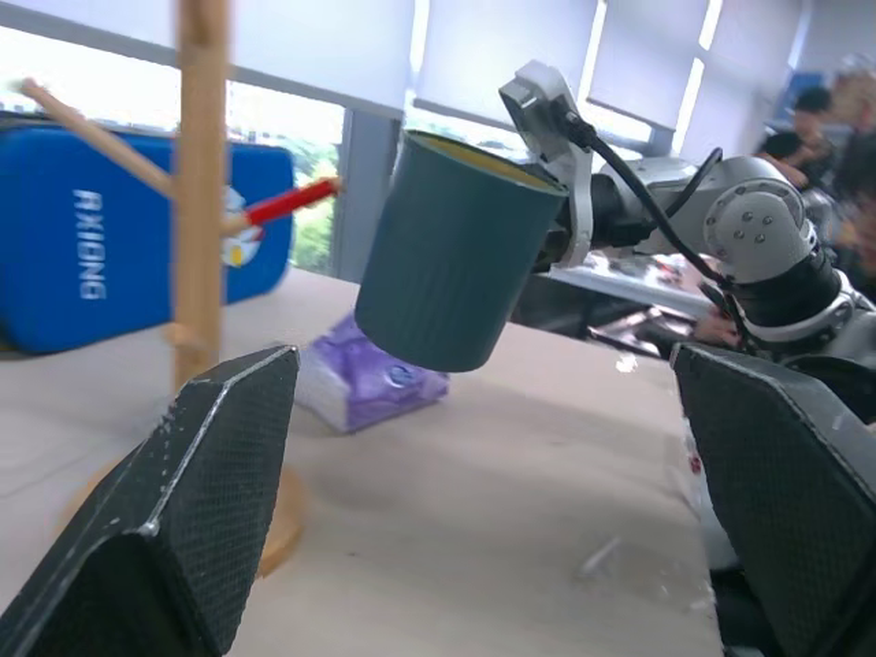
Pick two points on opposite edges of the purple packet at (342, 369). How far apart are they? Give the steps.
Actual size ≈ 9.4 cm
Endpoints: (307, 345), (406, 413)
Apparent size = √((406 − 307)² + (413 − 345)²) = 120 px
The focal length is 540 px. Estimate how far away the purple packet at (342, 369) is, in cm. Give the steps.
Depth = focal length × actual size / apparent size = 540 × 9.4 / 120 = 42.3 cm
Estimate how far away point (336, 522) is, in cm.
30.7
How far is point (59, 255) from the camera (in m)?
0.415
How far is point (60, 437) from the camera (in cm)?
34.0
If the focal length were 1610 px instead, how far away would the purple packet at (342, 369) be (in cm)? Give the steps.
Depth = focal length × actual size / apparent size = 1610 × 9.4 / 120 = 126.1 cm
